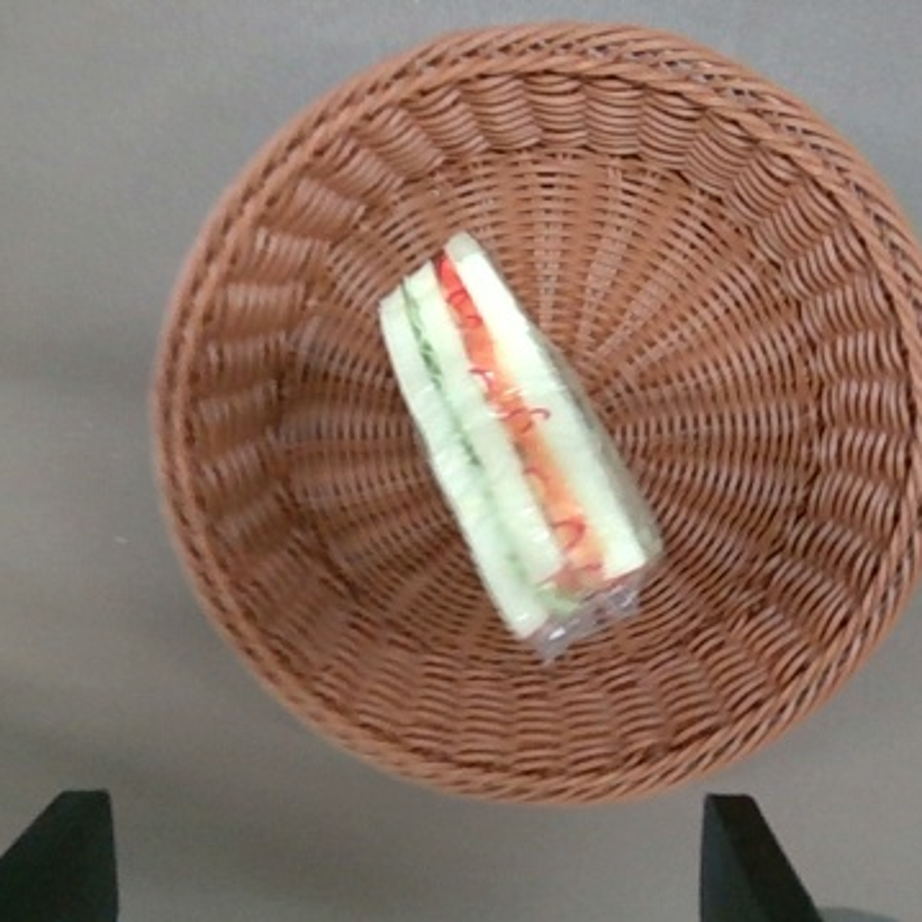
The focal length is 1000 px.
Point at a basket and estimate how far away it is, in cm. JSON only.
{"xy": [792, 245], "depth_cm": 36.8}
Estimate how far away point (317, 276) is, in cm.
39.1
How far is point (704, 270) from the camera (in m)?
0.383
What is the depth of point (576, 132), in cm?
36.5
